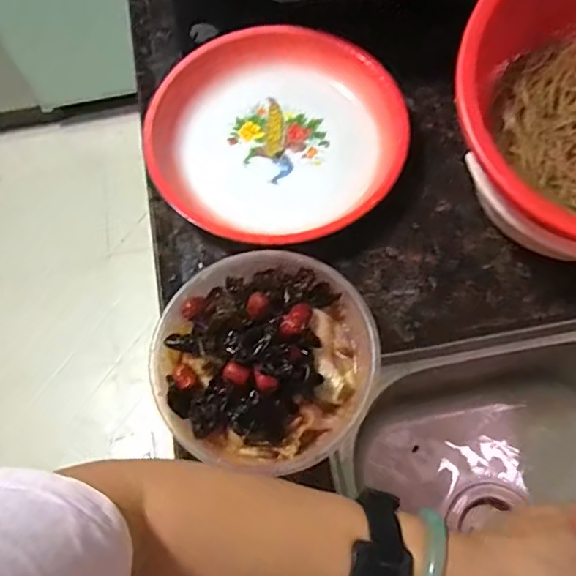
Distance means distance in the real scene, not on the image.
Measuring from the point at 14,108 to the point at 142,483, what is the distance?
1.64 m

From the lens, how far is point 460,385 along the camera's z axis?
640mm

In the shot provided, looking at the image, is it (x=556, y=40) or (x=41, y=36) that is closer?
(x=556, y=40)

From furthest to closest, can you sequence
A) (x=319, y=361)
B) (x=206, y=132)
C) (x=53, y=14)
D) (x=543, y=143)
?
1. (x=53, y=14)
2. (x=206, y=132)
3. (x=543, y=143)
4. (x=319, y=361)

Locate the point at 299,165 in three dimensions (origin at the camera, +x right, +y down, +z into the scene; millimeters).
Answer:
(13, -133, 584)

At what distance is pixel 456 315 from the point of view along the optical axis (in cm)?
52.3

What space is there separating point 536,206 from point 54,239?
155.1 cm

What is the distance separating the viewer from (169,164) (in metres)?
0.56

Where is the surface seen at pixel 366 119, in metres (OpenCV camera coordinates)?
(0.086, -0.184, 0.585)

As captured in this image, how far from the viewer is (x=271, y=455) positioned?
44.4 centimetres

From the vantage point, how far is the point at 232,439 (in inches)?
17.48

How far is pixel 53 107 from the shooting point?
1.60 meters

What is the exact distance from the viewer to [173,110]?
0.59 meters

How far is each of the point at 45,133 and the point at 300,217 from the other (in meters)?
1.36

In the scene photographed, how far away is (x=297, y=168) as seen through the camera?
1.913ft

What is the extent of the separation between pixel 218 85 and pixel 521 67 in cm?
31.7

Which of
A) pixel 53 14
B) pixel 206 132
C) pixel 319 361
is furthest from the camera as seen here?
pixel 53 14

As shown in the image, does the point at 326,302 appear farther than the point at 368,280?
No

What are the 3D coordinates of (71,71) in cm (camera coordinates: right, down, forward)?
(-67.4, -67.4, 166.2)

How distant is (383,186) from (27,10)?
1.37 metres

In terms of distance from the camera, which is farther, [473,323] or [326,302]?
[473,323]

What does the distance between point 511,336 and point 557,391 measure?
16.7 cm

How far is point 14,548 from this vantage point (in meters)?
0.18
